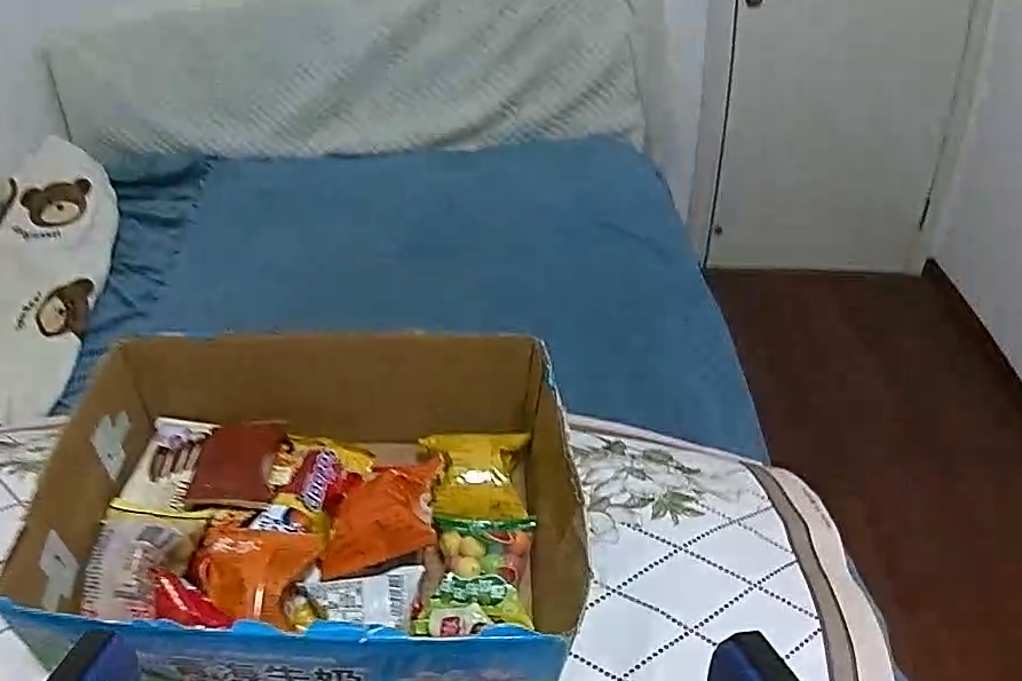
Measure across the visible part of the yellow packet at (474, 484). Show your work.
True span ≈ 6.3 cm
Edges: (474, 433), (475, 518)
Span in the image = √((475 - 474)² + (518 - 433)²) = 85 px
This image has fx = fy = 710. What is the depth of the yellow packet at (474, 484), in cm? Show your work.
Distance = focal length × true span / span in the image = 710 × 6.3 / 85 = 52.6 cm
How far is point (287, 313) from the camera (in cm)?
126.1
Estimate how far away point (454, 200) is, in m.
1.478
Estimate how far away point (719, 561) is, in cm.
48.3
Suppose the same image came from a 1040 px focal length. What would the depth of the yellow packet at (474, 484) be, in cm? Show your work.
Distance = focal length × true span / span in the image = 1040 × 6.3 / 85 = 77.1 cm
